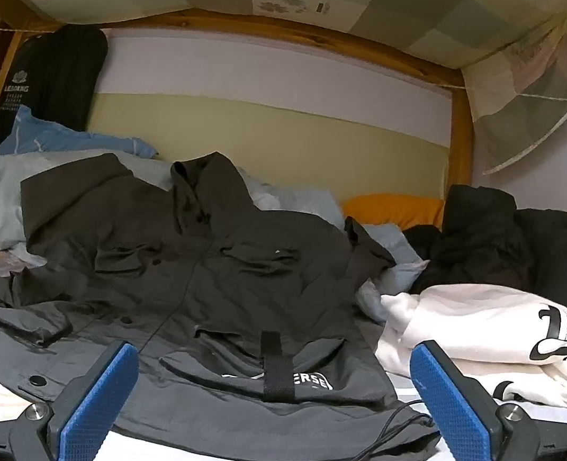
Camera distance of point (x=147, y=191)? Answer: It's roughly 71.3 centimetres from the lens.
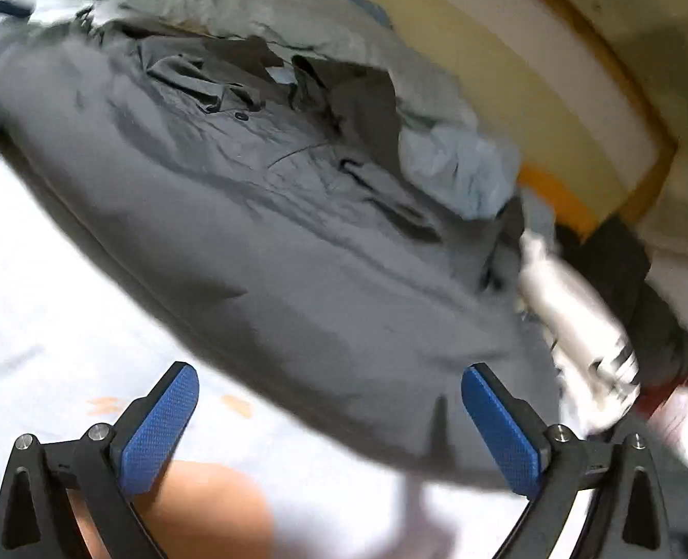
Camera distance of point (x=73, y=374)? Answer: It's roughly 7.5 centimetres from the lens.
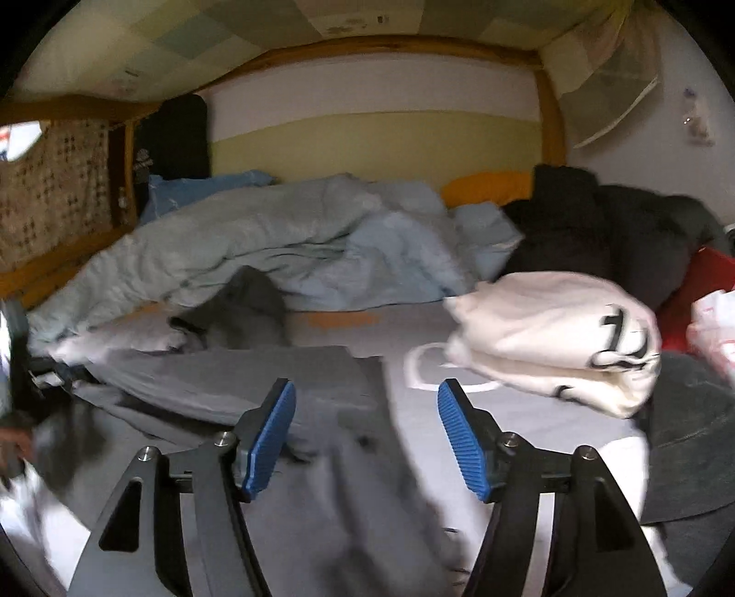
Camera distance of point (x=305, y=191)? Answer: It's roughly 87.4 centimetres from the lens.
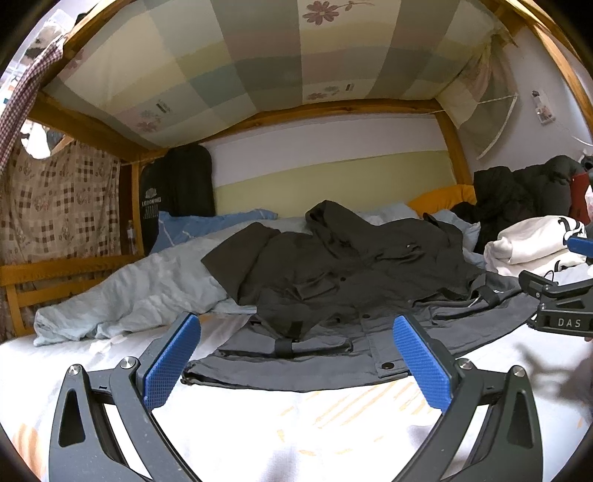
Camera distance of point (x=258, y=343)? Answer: It's roughly 31.5 centimetres from the lens.
